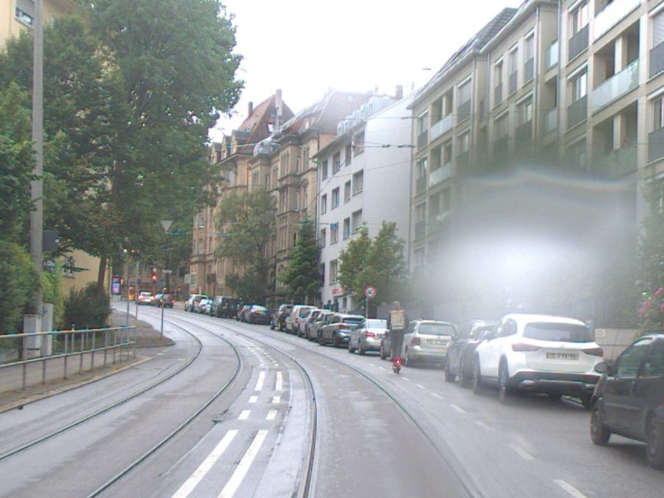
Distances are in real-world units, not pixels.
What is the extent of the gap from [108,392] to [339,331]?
1472 inches

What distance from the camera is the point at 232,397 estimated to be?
66.6 ft

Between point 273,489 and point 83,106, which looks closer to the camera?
point 273,489

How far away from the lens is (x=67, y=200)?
51746mm

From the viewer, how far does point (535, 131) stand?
181 feet

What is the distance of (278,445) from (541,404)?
8.64m

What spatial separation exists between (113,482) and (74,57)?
150 feet

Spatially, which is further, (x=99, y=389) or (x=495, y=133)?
(x=495, y=133)

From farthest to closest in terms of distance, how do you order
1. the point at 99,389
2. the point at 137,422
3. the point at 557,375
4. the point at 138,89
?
1. the point at 138,89
2. the point at 99,389
3. the point at 557,375
4. the point at 137,422

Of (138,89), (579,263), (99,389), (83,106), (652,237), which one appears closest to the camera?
(99,389)

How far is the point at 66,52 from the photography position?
5459 cm

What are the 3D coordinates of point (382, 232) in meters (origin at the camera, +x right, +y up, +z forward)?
(3.01, 0.95, 71.05)

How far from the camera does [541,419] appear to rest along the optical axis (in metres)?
17.4

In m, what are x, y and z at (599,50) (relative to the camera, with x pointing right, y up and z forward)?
(10.67, 7.56, 47.31)

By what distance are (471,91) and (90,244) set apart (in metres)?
24.6

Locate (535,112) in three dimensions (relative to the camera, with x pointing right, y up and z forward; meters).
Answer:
(9.49, 6.06, 55.23)

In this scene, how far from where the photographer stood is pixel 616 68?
4505 cm

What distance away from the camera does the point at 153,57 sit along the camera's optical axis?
6203cm

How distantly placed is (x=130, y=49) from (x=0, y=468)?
5064 centimetres

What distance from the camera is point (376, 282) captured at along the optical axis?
64038 mm

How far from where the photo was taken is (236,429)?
15100 mm

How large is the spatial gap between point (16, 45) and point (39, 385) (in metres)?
34.6
